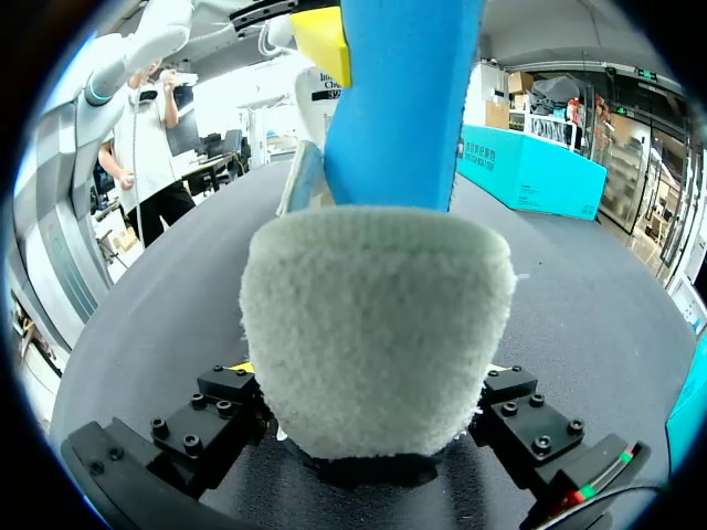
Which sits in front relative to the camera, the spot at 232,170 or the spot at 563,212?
the spot at 563,212
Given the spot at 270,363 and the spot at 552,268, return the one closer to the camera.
the spot at 270,363
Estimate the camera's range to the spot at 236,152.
~1.79 m
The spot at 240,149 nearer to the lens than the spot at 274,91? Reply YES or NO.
NO
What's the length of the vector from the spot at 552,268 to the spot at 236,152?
~2.47 m
